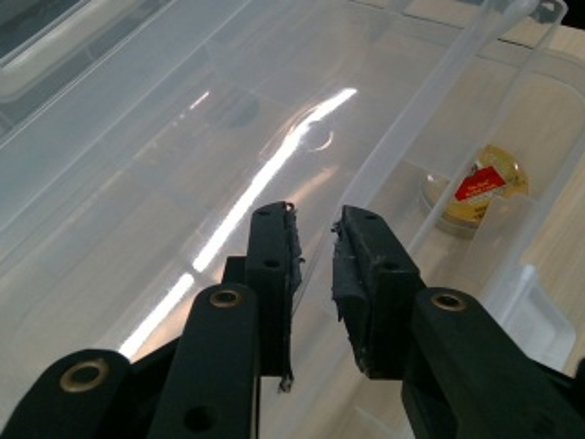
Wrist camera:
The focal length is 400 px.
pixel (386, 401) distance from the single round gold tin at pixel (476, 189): 0.152m
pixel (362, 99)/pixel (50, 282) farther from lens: pixel (362, 99)
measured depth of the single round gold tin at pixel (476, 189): 0.275m
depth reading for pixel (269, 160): 0.289m
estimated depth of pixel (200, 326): 0.062m
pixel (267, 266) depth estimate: 0.079m
